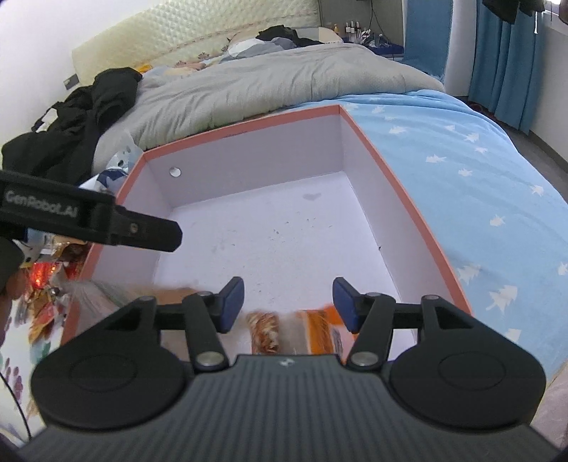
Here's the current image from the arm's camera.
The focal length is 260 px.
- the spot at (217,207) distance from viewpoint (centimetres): 40.4
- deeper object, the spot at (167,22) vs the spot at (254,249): spot at (167,22)
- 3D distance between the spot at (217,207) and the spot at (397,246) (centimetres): 28.0
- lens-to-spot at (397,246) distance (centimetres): 22.7
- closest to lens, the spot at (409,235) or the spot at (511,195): spot at (409,235)
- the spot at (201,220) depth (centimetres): 39.0
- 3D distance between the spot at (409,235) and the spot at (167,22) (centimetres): 189.9
